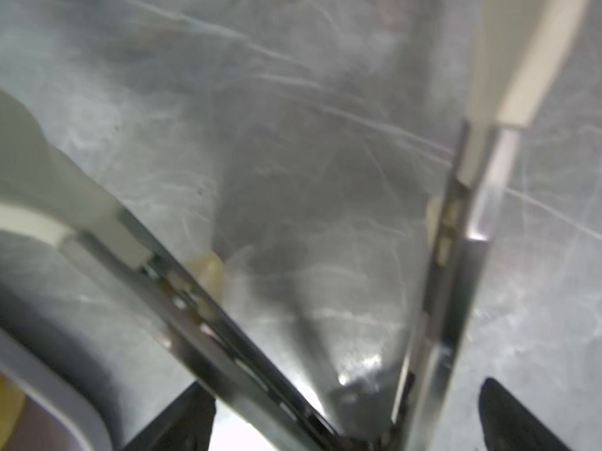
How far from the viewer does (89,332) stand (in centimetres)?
12.5

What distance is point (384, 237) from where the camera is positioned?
4.10 inches

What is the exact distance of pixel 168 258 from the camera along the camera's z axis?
0.286ft

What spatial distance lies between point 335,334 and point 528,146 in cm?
9.3

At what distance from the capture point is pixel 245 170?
4.21 inches

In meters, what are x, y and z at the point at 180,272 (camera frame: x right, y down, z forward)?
(-0.032, 0.012, 0.088)

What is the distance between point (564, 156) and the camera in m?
0.091

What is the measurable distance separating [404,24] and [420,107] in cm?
2.5

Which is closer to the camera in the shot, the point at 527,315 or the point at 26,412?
the point at 527,315

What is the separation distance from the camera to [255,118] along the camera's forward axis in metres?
0.103

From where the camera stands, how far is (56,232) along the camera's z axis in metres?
0.070

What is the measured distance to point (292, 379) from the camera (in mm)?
118

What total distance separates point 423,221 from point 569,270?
0.057 metres

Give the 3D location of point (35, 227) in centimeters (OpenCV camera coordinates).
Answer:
(-5.3, 0.0, 6.9)

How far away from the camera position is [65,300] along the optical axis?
124mm

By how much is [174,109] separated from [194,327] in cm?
6.8

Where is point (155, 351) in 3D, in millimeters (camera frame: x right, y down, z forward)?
(-54, 45, 124)

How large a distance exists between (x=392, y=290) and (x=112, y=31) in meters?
0.124

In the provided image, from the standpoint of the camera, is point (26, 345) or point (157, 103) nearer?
point (157, 103)

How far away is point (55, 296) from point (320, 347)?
0.326ft

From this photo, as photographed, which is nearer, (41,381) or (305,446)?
(305,446)
